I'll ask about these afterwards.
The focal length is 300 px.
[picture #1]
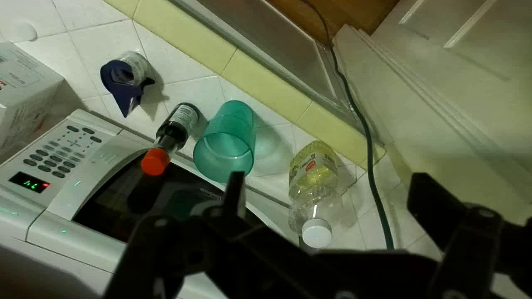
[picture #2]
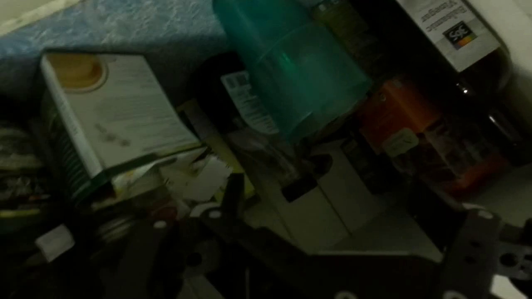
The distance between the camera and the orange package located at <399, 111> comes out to 325 millimeters.
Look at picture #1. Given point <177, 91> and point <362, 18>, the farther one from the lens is point <362, 18>.
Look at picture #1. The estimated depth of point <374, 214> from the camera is 519 millimeters.
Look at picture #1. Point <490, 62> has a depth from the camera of 457 millimeters.
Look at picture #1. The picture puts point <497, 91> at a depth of 416 millimeters.
